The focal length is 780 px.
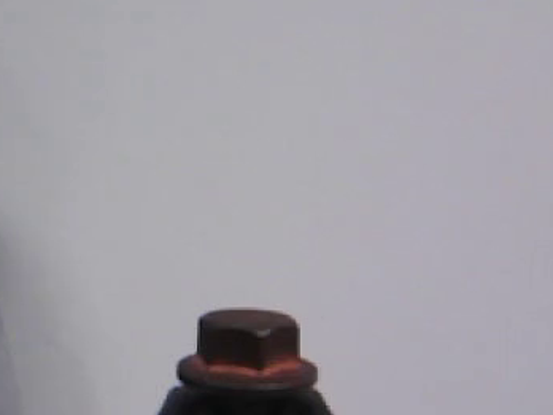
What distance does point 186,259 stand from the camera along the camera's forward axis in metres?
0.77

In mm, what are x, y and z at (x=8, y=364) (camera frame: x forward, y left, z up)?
(830, 288, -170)

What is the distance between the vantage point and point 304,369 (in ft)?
0.38

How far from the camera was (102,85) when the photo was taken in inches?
31.32

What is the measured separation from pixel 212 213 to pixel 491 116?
0.27 meters

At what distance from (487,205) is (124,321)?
1.215 ft

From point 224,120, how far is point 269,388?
65.6cm

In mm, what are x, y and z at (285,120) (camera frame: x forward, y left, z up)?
(734, -8, 82)

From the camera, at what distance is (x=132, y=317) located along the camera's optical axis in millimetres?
788

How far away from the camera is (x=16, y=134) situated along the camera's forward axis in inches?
32.69

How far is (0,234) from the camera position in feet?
2.75

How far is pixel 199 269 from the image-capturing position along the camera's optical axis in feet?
2.51

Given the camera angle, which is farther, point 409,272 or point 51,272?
point 51,272

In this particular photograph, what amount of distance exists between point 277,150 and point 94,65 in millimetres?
217

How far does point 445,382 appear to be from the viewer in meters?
0.69

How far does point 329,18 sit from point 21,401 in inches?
19.95

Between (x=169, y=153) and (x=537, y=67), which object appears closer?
(x=537, y=67)

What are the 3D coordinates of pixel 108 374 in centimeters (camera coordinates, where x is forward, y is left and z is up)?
(79.5, 17.2, -17.1)

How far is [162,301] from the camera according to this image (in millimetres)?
777

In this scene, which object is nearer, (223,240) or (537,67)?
(537,67)
